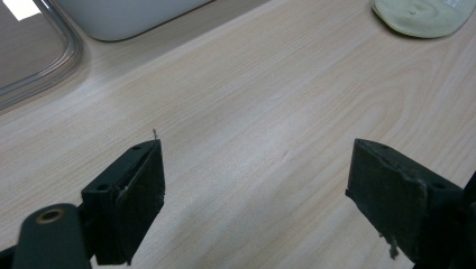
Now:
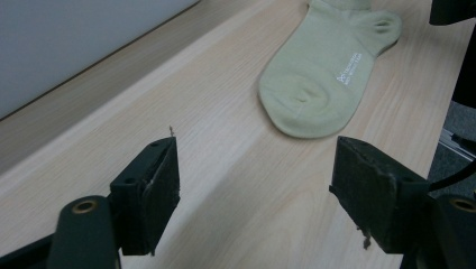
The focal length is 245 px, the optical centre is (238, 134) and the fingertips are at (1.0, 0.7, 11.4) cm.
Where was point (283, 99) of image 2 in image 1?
[394, 9]
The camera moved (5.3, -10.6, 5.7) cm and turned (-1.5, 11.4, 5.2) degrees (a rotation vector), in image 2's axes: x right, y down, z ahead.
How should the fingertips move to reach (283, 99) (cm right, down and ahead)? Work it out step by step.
In image 1: (394, 9)
Lens distortion: small
With the camera's turn undone = (394, 9) rotated by (1.5, -11.4, -5.2) degrees = (323, 2)
Shift in y = 2 - 99 = -97 px
Pixels from centre = 2 - 134 = -132 px
Depth = (focal length * move down - pixels from centre * move ahead) / shift = (245 * (-10.6) - (-132) * 5.7) / (-97) = (-2597 - (-752.4)) / (-97) = -1844.6 / (-97) = 19.0 cm
Right of the camera = (x - centre x) * depth / focal length = (283 - 238) * 19.0 / 245 = 3.5 cm
Down from the camera = (y - centre y) * depth / focal length = (99 - 134) * 19.0 / 245 = -2.7 cm
Offset = (right, down, depth) - fingertips = (3.5, -2.7, 19.0) - (1.0, 0.7, 11.4) = (2.5, -3.4, 7.6) cm
Would the fingertips close on that exact spot? no
